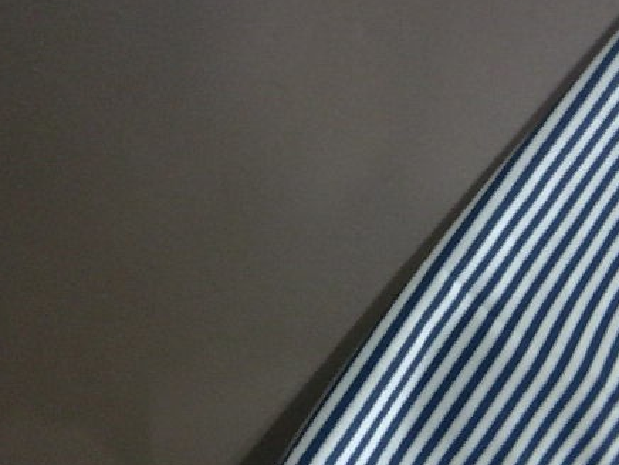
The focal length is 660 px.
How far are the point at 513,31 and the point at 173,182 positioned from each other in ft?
0.409

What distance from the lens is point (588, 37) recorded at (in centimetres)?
22.7

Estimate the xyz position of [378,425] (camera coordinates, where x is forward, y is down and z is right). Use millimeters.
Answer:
(198, 58, 21)

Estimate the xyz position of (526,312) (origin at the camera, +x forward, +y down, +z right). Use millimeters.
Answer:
(209, 25, 69)

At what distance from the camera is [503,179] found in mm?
215

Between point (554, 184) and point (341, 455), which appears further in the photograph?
point (554, 184)

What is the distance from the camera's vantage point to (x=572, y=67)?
0.737ft

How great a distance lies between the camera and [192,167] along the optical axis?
20.5cm

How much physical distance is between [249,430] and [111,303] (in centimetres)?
5.6

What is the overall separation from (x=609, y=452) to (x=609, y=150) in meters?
0.099

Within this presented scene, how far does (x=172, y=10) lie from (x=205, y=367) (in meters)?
0.111

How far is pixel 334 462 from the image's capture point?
19.5 centimetres

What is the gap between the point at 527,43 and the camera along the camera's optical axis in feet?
0.733

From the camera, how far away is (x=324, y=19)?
215 millimetres

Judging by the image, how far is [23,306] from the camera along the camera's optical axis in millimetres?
195

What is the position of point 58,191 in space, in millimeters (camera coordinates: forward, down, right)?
(199, -12, -75)

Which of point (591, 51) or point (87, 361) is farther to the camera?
point (591, 51)

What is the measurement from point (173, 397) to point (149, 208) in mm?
57

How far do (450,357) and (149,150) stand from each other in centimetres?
11.3

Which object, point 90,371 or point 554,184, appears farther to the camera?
point 554,184

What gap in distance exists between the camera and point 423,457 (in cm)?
20.0
